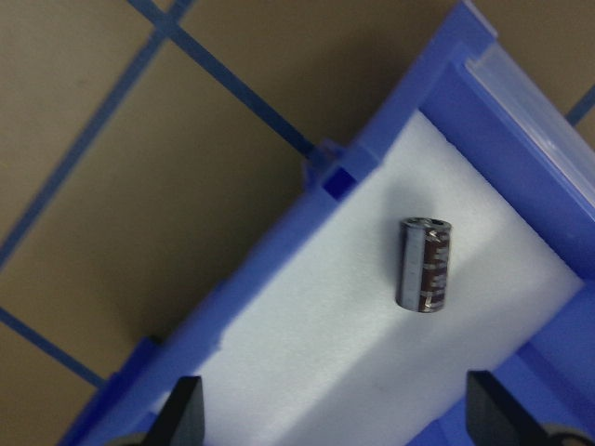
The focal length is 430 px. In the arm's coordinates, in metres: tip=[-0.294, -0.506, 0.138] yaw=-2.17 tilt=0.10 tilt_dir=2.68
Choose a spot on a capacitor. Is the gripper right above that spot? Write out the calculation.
Capacitor: at (426, 236)
Where the gripper would land: (314, 269)
Error right in the picture ≈ 0.070 m
Error up in the picture ≈ 0.026 m
Picture right, in the arm's axes = (cos(yaw), sin(yaw)) = (cos(-2.17), sin(-2.17)) = (-0.564, -0.826)
Picture up, in the arm's axes = (-sin(yaw), cos(yaw)) = (0.826, -0.564)
Move = error right × picture right + error up × picture up = 0.070 × (-0.564, -0.826) + 0.026 × (0.826, -0.564) = (-0.018, -0.072) m
Target = tip + move = (-0.294, -0.506) + (-0.018, -0.072) = (-0.312, -0.578) m
Distance to move = √((-0.018)² + (-0.072)²) = 0.074 m
Lined up (within 0.02 m)? 0.074 ≥ 0.02, so no
